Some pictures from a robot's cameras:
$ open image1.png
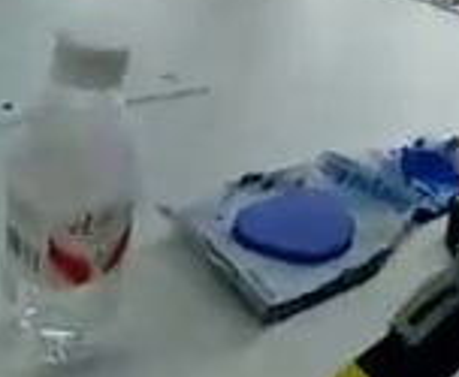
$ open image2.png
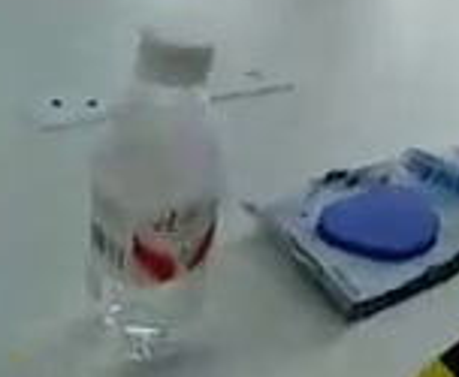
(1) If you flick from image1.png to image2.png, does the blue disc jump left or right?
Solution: right
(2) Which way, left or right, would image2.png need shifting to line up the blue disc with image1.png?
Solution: left
